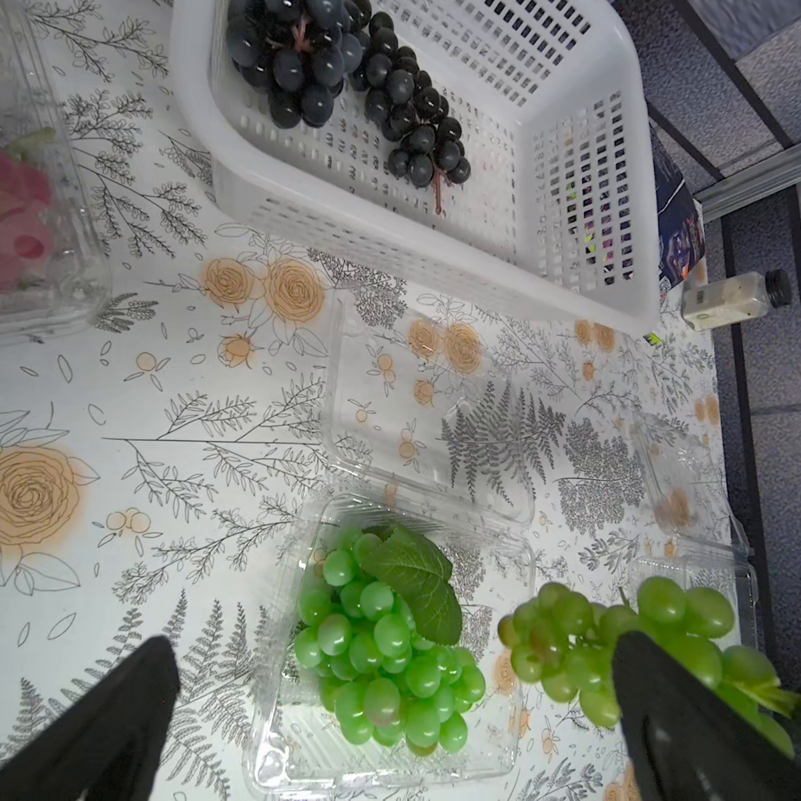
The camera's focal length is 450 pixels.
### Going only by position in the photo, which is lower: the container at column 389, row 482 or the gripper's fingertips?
the gripper's fingertips

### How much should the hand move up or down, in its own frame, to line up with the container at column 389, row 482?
down 101 mm

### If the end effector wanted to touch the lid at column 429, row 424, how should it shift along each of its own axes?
right 31 mm, down 81 mm and forward 231 mm

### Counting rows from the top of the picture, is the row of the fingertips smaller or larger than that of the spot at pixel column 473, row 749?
smaller

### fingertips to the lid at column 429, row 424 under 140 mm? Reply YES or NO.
NO

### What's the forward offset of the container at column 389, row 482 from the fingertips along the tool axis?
roughly 191 mm

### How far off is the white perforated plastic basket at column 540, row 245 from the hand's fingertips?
roughly 390 mm

